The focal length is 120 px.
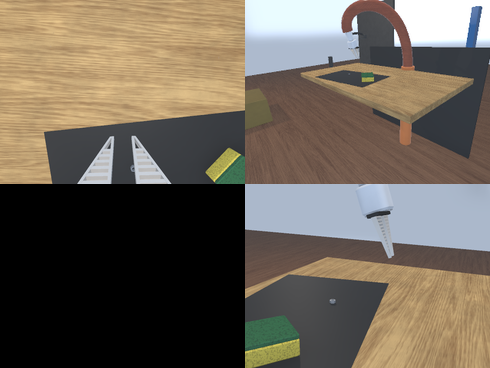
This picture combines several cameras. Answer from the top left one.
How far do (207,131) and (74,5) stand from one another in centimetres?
32.1

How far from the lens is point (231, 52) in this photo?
217 millimetres

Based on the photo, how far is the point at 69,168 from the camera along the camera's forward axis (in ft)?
0.738

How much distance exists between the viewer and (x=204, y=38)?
0.213 meters

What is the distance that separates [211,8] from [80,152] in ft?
1.114

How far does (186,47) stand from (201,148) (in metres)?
0.187

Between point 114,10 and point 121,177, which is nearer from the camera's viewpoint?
point 114,10

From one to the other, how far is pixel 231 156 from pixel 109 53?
279 mm

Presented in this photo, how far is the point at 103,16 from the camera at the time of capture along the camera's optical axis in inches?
8.05

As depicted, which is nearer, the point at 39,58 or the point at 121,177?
the point at 39,58

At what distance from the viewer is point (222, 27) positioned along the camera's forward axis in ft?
0.697

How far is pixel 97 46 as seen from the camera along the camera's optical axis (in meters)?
0.208

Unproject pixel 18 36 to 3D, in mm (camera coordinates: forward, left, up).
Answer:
(203, 173, 92)

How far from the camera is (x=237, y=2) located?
0.688ft

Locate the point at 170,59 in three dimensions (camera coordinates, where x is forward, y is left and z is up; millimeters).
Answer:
(214, -83, 57)

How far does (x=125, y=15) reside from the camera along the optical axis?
0.674 ft

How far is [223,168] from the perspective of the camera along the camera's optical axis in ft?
0.699

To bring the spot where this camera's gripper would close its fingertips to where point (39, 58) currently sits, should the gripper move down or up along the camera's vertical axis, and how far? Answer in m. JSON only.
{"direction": "up", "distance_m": 0.105}

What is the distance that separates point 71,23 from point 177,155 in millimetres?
299

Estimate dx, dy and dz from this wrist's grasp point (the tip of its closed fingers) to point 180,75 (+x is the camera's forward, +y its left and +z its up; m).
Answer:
(0.090, -0.103, 0.077)

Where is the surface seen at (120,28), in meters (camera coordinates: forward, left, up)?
(0.207, 0.004, 0.106)

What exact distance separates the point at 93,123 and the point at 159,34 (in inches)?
7.70

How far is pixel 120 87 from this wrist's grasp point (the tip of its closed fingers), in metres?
0.104

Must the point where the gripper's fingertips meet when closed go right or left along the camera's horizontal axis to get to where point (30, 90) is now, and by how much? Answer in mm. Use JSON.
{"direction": "left", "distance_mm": 159}
